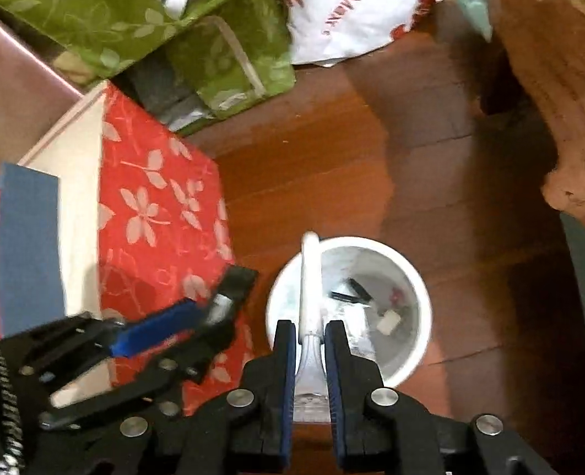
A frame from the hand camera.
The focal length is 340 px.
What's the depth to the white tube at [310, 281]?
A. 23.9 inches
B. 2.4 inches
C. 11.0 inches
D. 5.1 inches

D

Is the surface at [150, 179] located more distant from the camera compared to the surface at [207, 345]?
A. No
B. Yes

B

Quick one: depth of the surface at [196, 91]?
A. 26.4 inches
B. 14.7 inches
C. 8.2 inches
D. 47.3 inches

A

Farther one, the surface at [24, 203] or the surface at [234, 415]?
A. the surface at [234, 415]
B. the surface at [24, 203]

B

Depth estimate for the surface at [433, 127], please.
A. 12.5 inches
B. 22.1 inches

B

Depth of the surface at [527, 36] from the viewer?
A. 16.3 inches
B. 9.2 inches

B

